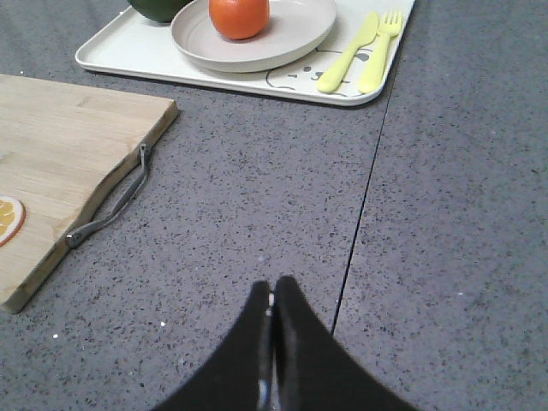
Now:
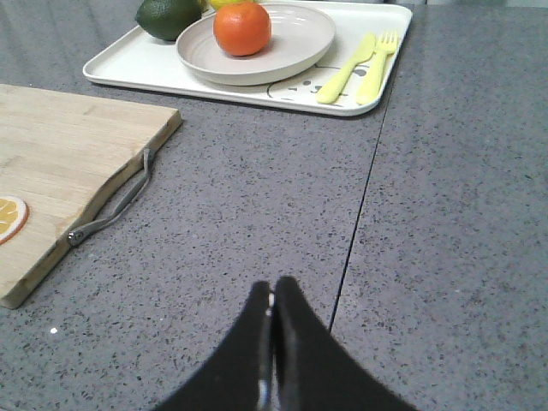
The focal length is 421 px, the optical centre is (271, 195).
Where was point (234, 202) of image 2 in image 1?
[233, 200]
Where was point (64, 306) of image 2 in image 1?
[65, 310]
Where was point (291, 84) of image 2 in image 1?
[291, 70]
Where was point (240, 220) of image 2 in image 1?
[240, 219]
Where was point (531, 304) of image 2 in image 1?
[534, 307]
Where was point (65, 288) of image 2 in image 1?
[65, 291]
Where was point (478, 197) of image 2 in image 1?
[483, 194]
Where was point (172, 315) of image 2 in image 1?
[173, 320]
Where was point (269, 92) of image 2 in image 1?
[268, 80]
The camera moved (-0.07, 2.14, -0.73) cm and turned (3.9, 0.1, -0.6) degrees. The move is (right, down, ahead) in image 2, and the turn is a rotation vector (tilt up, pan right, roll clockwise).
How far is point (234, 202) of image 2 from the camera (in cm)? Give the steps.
Same point in image 1: (233, 200)
Lens distortion: small
Without the rotation = (233, 200) rotated by (-3.9, -0.1, 0.6) degrees = (232, 228)
Disparity in y = 228 − 202 = 26 px
Pixels from centre = 228 − 195 = 33 px
Depth = (focal length × move down − pixels from centre × move ahead) ÷ disparity = (421 × 2.14 − 33 × (-0.73)) ÷ 26 = (900.94 − (-24.09)) ÷ 26 = 925.03 ÷ 26 = 35.6 cm
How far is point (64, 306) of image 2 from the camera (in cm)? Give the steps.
Same point in image 1: (65, 310)
Lens distortion: small
Without the rotation = (65, 310) rotated by (-3.9, -0.1, 0.6) degrees = (58, 339)
Disparity in y = 339 − 306 = 33 px
Pixels from centre = 339 − 195 = 144 px
Depth = (focal length × move down − pixels from centre × move ahead) ÷ disparity = (421 × 2.14 − 144 × (-0.73)) ÷ 33 = (900.94 − (-105.12)) ÷ 33 = 1006.06 ÷ 33 = 30.5 cm
